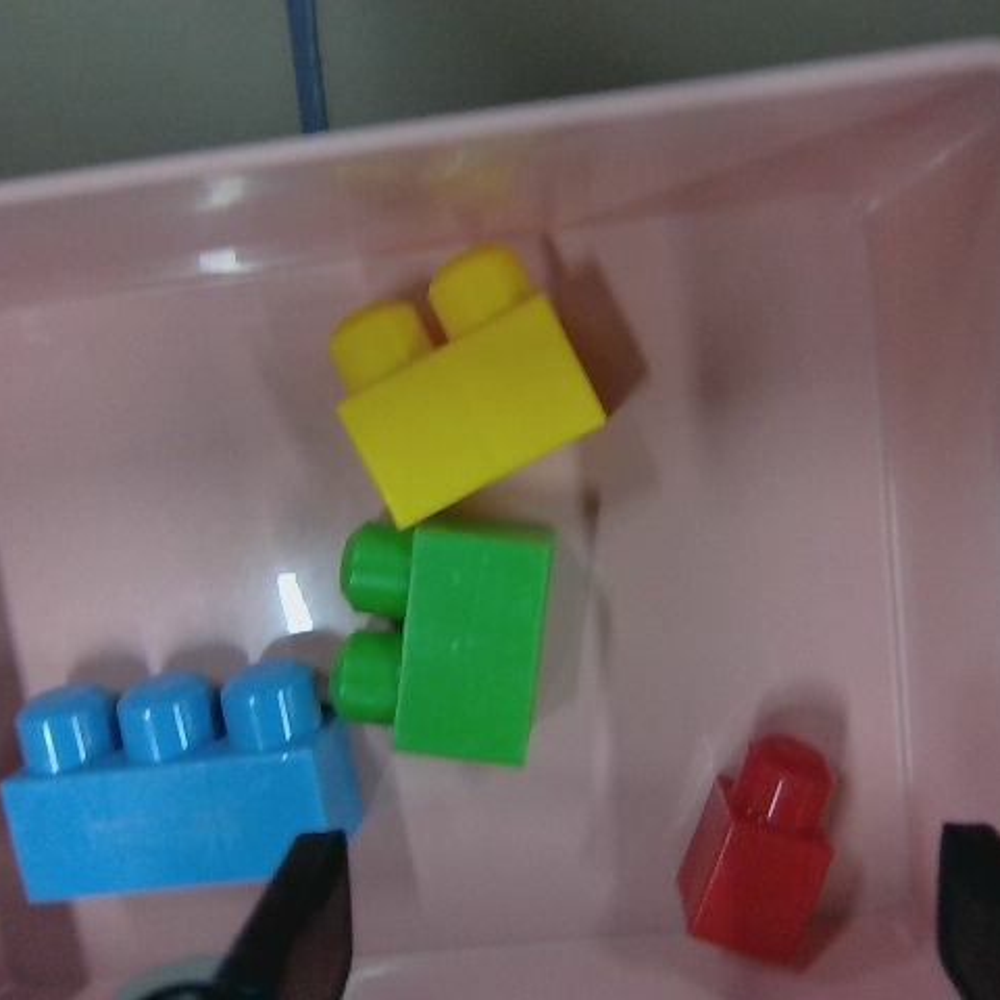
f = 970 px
**Quick one: is the red block near column 759, row 855 under 7.1 centimeters wide?**
Yep

